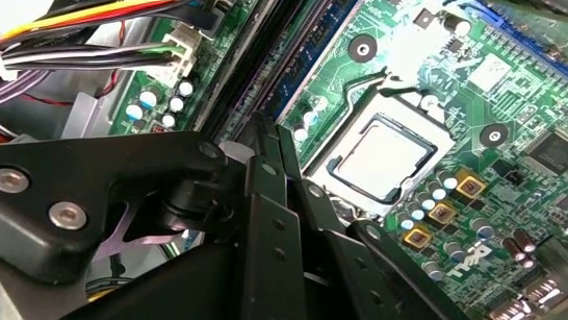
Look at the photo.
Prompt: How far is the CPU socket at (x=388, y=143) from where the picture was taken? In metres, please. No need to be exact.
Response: 0.19

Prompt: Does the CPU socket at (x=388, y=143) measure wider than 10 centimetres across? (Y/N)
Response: N

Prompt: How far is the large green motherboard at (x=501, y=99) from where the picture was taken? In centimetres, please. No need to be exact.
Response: 18

